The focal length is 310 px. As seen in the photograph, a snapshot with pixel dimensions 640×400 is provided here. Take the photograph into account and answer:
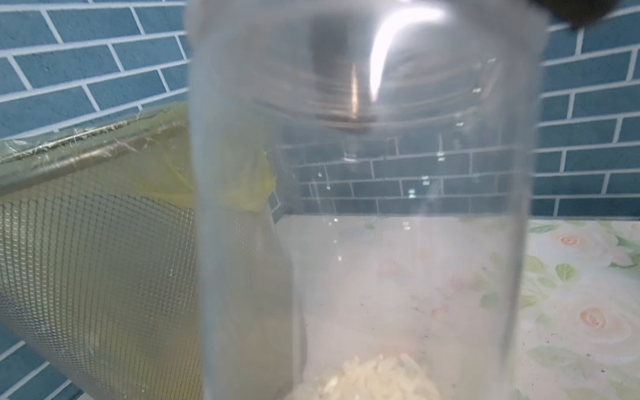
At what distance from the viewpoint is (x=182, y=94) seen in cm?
64.0

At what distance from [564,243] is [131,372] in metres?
0.552

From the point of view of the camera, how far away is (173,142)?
213mm

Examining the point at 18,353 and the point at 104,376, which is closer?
the point at 104,376

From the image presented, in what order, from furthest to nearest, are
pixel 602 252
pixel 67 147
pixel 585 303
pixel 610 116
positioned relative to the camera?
pixel 610 116
pixel 602 252
pixel 585 303
pixel 67 147

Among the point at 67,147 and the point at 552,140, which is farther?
the point at 552,140

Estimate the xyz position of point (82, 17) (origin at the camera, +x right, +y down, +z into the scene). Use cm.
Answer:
(-33.0, -23.6, 50.9)

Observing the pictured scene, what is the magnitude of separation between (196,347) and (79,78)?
0.438 m

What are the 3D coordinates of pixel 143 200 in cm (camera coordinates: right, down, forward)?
(-11.3, 0.2, 21.5)

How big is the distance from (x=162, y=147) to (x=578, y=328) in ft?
1.412

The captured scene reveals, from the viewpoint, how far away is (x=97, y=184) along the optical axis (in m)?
0.201

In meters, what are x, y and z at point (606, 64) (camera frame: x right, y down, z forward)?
(0.413, -0.181, 0.440)

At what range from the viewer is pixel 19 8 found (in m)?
0.450

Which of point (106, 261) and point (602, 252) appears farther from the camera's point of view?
point (602, 252)

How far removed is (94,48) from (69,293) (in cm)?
42.6

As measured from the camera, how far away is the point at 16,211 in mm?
196

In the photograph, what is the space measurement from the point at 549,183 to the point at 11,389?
2.814 ft

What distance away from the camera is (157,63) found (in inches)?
23.73

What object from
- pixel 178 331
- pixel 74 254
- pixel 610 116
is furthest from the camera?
pixel 610 116

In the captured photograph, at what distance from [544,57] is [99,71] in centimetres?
66.9

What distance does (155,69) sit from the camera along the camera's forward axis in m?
0.598

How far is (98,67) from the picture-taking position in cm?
52.5

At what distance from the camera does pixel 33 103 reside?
0.456 metres
